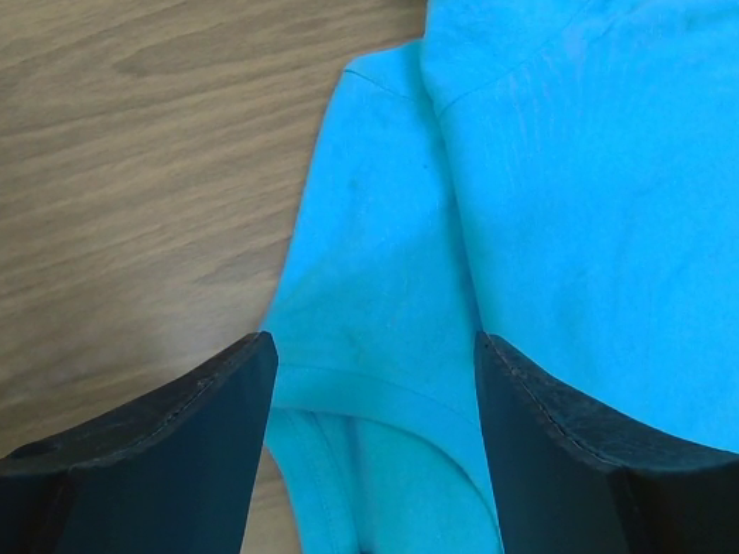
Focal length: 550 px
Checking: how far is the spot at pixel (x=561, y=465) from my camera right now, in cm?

7.2 centimeters.

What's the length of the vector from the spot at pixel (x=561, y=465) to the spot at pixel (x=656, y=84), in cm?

22.1 centimeters.

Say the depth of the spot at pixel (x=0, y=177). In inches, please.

8.9 inches.

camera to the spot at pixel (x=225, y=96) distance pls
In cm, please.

23.2 centimeters.

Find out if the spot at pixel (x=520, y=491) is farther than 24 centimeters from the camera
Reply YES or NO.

NO.

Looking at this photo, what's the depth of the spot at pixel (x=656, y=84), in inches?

9.3 inches.

